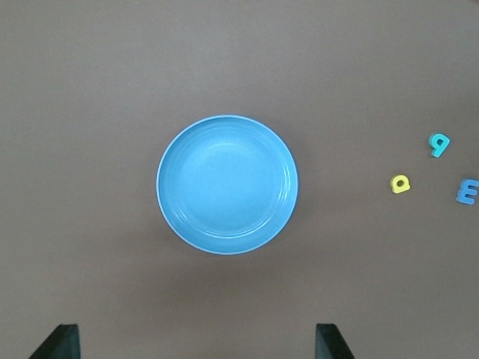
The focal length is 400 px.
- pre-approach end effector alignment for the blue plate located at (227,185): 15 mm to the right; 22 mm up
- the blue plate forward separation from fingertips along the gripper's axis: 414 mm
